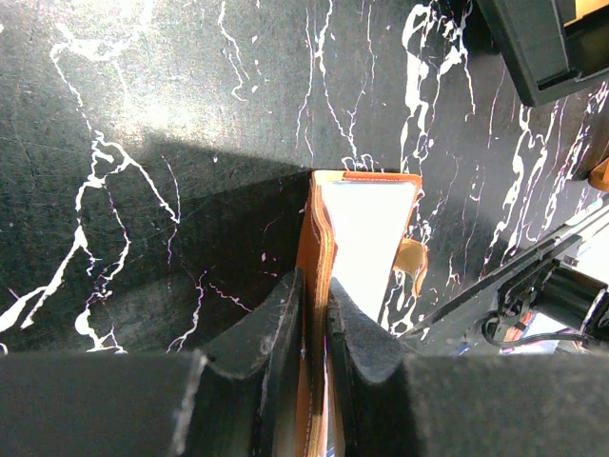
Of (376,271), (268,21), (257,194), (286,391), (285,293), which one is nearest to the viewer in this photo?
(286,391)

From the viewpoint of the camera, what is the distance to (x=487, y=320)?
0.419 metres

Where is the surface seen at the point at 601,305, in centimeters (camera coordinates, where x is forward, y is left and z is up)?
(41.6, -31.2, -8.0)

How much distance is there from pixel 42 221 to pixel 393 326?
22.9 cm

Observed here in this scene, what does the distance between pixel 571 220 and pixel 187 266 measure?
19.12 inches

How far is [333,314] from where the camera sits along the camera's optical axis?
10.3 centimetres

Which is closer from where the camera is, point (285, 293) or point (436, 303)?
point (285, 293)

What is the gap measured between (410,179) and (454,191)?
0.217ft

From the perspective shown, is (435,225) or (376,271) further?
(435,225)

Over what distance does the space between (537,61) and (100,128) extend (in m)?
0.205

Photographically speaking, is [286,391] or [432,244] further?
[432,244]

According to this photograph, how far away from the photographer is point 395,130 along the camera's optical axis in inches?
8.30

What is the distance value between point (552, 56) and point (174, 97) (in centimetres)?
18.7

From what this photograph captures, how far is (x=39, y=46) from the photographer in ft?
0.354

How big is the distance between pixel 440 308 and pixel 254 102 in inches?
9.77

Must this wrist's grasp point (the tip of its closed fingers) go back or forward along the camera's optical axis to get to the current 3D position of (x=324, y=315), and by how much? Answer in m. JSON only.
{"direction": "back", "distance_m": 0.025}

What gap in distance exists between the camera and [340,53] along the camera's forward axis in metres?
0.170

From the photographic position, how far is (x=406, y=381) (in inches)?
1.35

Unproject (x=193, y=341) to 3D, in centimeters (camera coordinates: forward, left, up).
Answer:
(17.8, 4.8, -4.9)

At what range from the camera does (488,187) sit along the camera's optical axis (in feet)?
0.995

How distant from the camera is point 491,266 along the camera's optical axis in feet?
1.207

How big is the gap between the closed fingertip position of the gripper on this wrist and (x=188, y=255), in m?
0.049

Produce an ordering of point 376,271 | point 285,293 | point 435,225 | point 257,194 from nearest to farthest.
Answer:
point 285,293 → point 257,194 → point 376,271 → point 435,225

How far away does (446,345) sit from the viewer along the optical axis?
376 mm

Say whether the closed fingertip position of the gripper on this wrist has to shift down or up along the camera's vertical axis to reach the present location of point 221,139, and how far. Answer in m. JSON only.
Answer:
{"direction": "up", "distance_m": 0.052}

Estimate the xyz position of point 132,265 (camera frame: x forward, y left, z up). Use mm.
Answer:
(147, 61, -13)

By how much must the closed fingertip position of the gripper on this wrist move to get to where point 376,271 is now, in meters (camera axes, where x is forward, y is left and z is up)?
(0.073, -0.037, -0.004)
